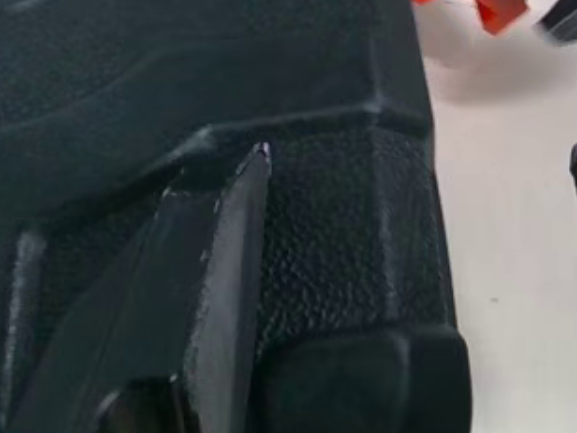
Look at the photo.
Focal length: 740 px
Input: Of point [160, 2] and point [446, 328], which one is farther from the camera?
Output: point [160, 2]
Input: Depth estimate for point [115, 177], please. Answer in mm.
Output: 102
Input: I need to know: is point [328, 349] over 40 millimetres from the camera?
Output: yep
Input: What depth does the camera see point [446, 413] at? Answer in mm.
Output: 93
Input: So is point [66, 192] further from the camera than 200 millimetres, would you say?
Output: nope
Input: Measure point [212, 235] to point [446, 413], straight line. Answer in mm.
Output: 38
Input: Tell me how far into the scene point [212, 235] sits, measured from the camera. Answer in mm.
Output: 81
